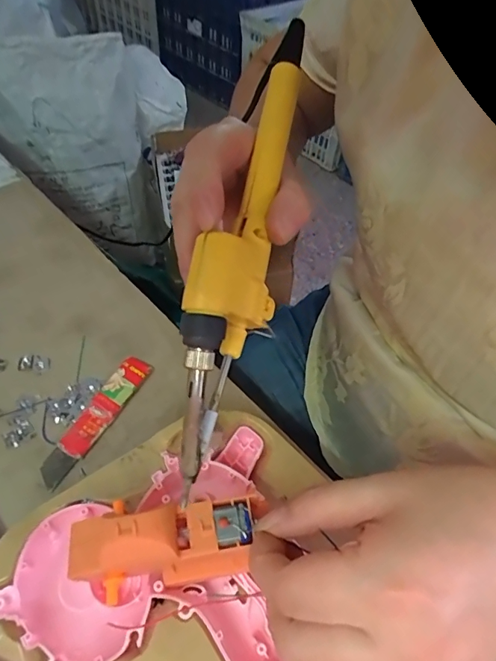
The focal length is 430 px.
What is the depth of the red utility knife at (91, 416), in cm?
30.9
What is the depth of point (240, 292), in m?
0.177
